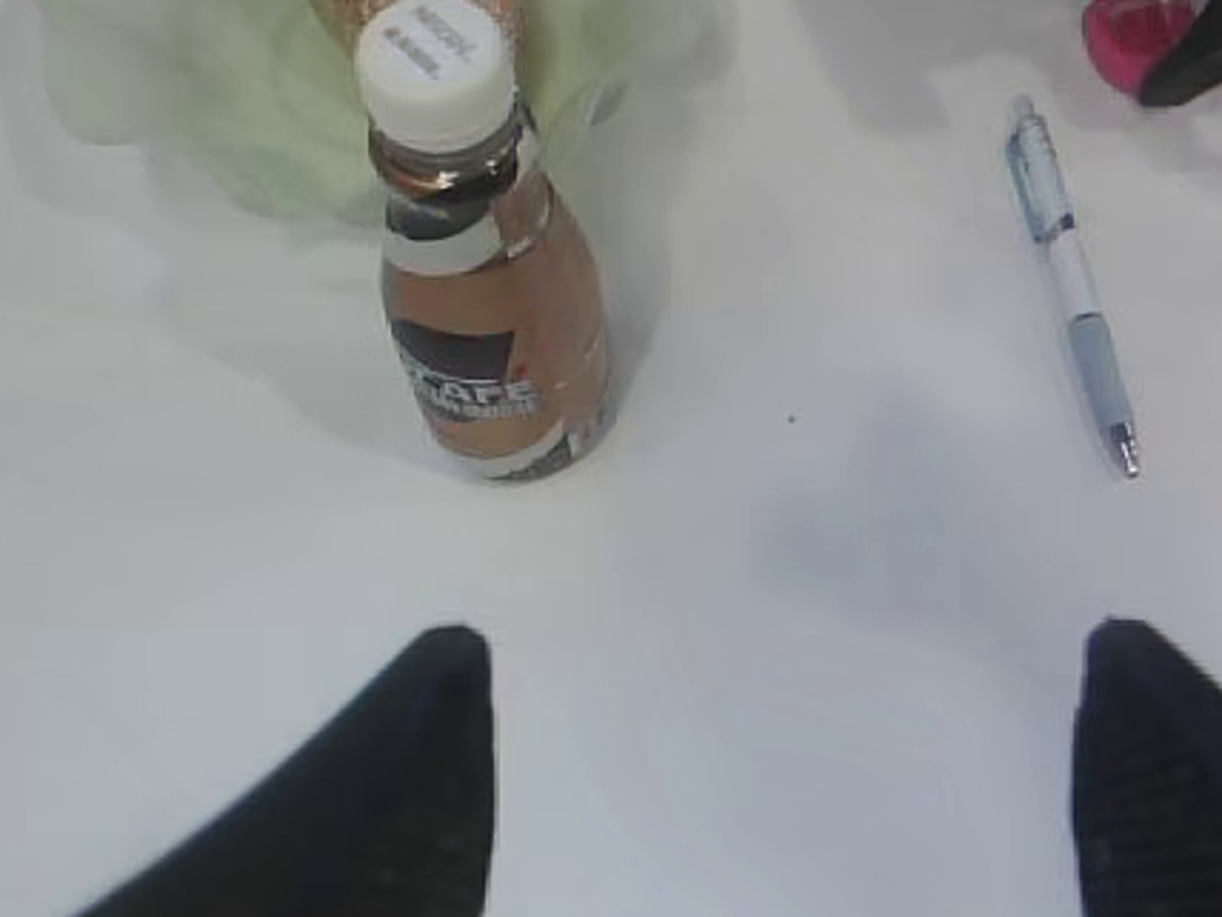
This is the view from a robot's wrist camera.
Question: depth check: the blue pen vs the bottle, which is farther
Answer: The blue pen.

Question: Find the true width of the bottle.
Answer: 0.047 m.

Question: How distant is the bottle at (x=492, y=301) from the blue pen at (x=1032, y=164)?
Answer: 0.215 m.

